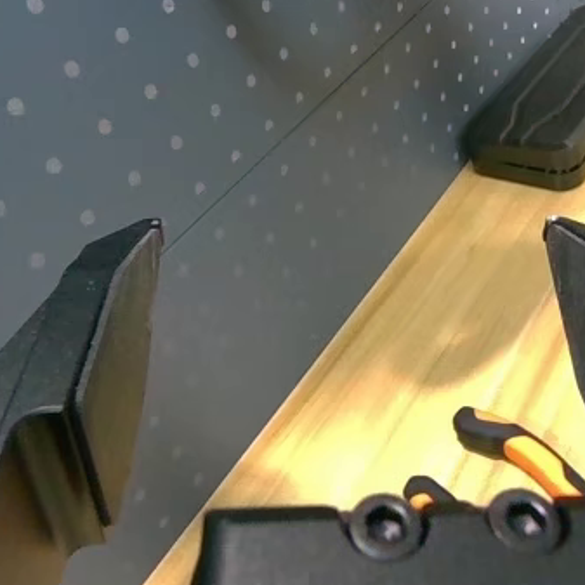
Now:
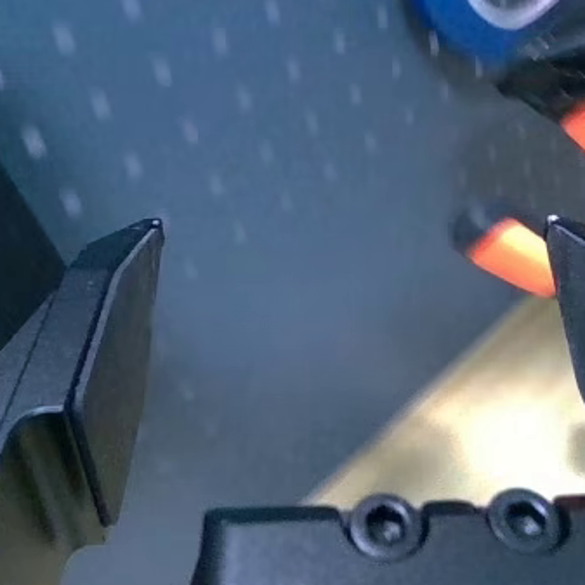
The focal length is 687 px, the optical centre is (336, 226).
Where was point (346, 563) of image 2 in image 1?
on the gripper
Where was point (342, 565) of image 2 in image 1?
on the gripper
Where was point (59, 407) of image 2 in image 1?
on the gripper
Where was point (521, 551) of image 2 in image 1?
on the gripper
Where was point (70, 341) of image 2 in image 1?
on the gripper
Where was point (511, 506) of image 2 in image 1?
on the gripper
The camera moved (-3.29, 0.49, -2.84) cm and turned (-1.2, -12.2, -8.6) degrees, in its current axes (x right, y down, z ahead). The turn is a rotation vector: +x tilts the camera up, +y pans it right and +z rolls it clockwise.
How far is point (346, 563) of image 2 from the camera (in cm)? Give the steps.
Match in image 1: it moves with the camera, so can't triangulate
Estimated depth ~ 5.5 cm
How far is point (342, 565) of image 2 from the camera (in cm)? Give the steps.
Match in image 1: it moves with the camera, so can't triangulate
Estimated depth ~ 5.5 cm
